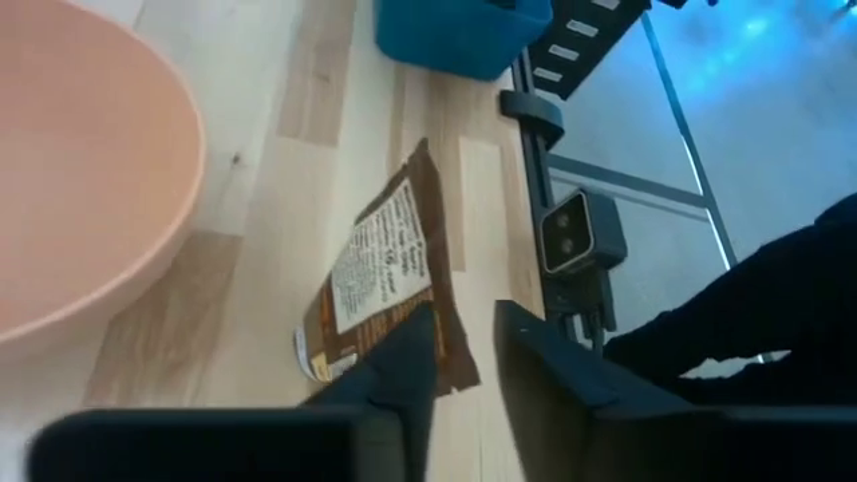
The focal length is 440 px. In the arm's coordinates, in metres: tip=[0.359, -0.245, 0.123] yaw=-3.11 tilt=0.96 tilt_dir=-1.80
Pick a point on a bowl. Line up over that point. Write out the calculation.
Bowl: at (102, 142)
Where the gripper would land: (447, 342)
Gap right in the image ~ -0.143 m
Gap up in the image ~ 0.109 m
Image right, in the arm's axes = (cos(yaw), sin(yaw)) = (cos(-3.11), sin(-3.11)) = (-1.000, -0.032)
Image up, in the arm's axes = (-sin(yaw), cos(yaw)) = (0.032, -1.000)
Move = gap right * image right + gap up * image up = -0.143 * (-1.000, -0.032) + 0.109 * (0.032, -1.000) = (0.146, -0.104) m
Target = tip + move = (0.359, -0.245) + (0.146, -0.104) = (0.505, -0.349) m
Length of the move = sqrt(0.146**2 + (-0.104)**2) = 0.179 m
Lined up already (within 0.02 m)? 0.179 >= 0.02, so no
